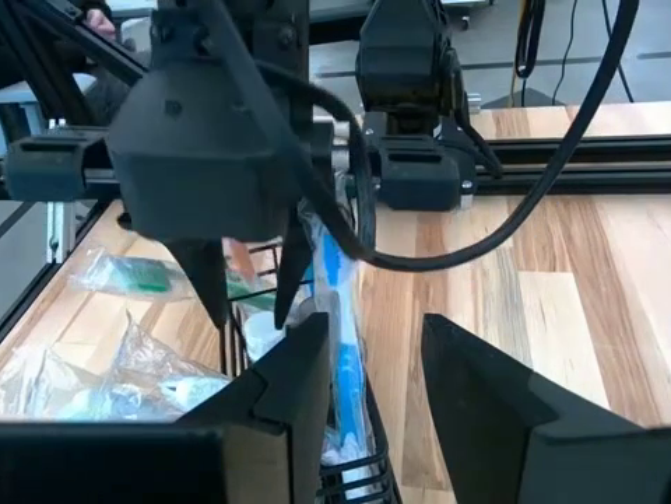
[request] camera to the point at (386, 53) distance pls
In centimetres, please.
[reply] approx. 36.8 centimetres
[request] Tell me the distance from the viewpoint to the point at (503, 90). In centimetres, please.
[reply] approx. 222.9 centimetres
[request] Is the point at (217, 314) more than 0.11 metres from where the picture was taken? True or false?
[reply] true
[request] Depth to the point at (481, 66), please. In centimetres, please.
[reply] approx. 244.9 centimetres
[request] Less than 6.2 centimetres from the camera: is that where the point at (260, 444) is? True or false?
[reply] true
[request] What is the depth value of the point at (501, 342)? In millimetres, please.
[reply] approx. 340 millimetres
